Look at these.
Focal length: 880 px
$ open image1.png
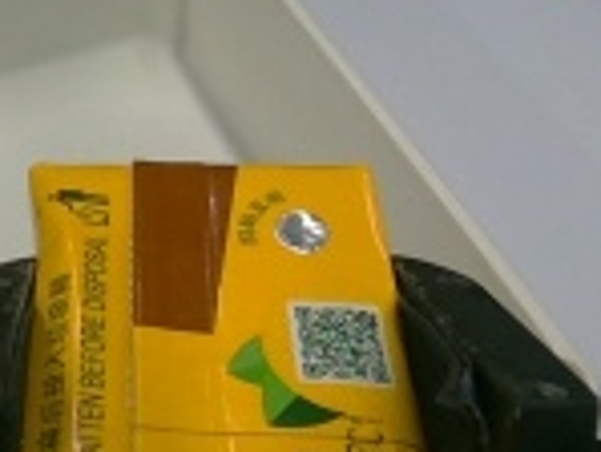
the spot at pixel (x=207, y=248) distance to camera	0.101 m
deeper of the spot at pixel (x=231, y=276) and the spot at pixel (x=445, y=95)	the spot at pixel (x=445, y=95)
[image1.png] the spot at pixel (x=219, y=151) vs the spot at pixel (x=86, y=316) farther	the spot at pixel (x=219, y=151)
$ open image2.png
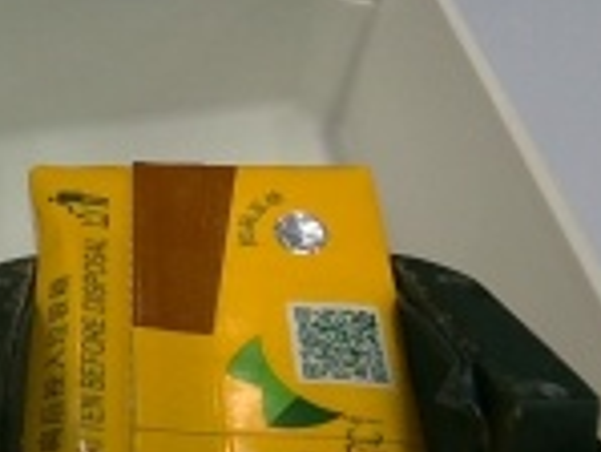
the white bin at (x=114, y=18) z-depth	0.293 m
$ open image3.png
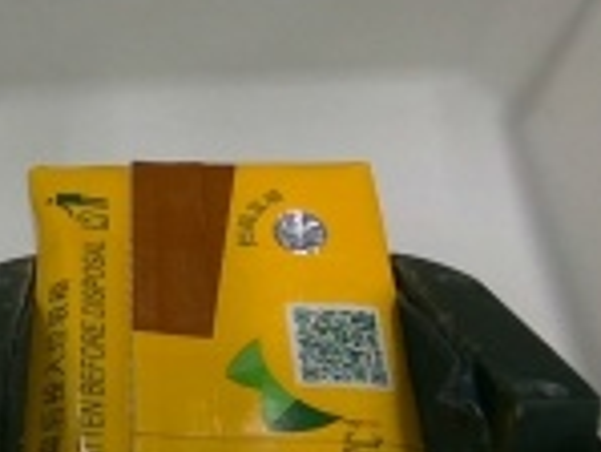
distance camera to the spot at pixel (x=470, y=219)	0.237 m
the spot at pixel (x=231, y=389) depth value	0.090 m
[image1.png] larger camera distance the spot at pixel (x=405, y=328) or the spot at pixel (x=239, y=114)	the spot at pixel (x=239, y=114)
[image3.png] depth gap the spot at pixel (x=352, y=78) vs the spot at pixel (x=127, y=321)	0.158 m
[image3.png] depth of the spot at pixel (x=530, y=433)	0.077 m
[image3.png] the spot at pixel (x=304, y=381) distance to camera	0.092 m
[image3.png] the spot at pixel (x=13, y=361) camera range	0.079 m
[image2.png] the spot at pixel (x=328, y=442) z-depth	0.088 m
